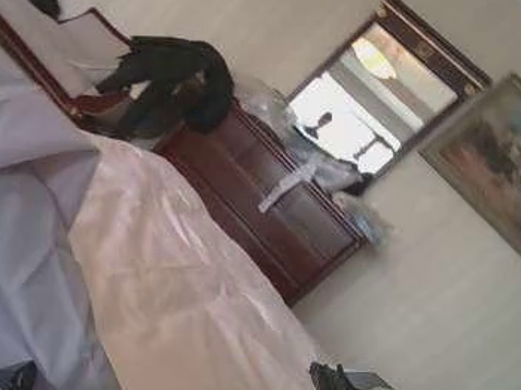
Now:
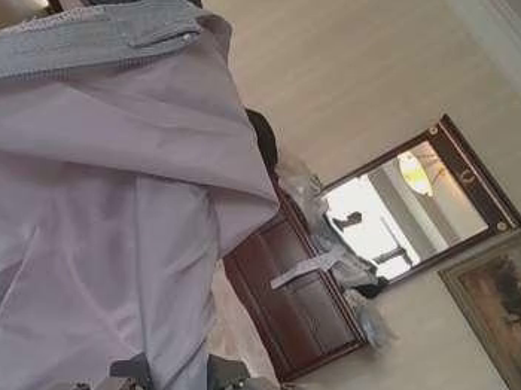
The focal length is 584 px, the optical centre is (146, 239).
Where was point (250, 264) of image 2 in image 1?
[235, 194]
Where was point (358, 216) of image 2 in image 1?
[328, 117]
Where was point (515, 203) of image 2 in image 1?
[477, 63]
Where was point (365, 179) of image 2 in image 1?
[326, 77]
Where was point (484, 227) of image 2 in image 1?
[453, 95]
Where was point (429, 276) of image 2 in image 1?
[411, 157]
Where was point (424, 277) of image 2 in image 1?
[407, 160]
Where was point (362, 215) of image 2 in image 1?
[332, 114]
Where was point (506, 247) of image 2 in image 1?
[479, 110]
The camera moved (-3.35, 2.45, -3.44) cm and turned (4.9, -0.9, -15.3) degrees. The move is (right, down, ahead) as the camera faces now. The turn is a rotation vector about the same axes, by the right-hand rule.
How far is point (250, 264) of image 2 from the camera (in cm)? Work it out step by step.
Same point in image 1: (235, 194)
Lens distortion: small
With the camera's turn undone = (235, 194) rotated by (-4.9, 0.9, 15.3) degrees = (246, 270)
Parallax in y = 270 - 264 = 6 px, too small to triangulate
Depth by eye ~ 319.5 cm
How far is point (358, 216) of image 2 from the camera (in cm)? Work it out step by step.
Same point in image 1: (328, 117)
Lens distortion: small
With the camera's turn undone = (328, 117) rotated by (-4.9, 0.9, 15.3) degrees = (355, 220)
Parallax in y = 220 - 216 = 4 px, too small to triangulate
Depth by eye ~ 346.5 cm
